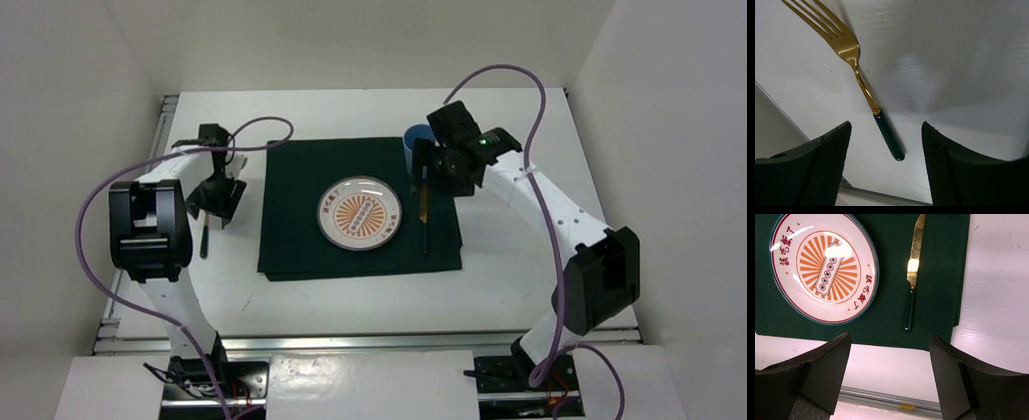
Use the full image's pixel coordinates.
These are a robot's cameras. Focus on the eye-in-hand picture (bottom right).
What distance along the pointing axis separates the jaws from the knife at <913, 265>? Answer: Around 15.3 centimeters forward.
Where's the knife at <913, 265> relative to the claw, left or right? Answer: The answer is right.
